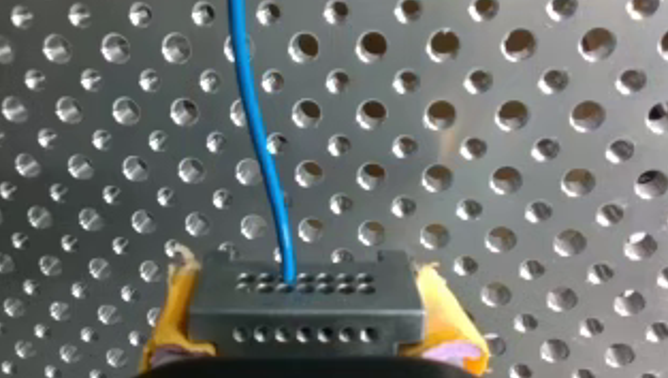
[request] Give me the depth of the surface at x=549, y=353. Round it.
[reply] 22 centimetres
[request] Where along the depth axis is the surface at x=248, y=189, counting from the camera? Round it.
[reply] 21 centimetres
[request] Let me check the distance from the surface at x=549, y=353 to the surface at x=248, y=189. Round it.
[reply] 12 centimetres
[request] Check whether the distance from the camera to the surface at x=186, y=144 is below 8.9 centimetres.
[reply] no
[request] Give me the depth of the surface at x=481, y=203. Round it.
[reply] 20 centimetres
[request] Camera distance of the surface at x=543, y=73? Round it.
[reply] 18 centimetres
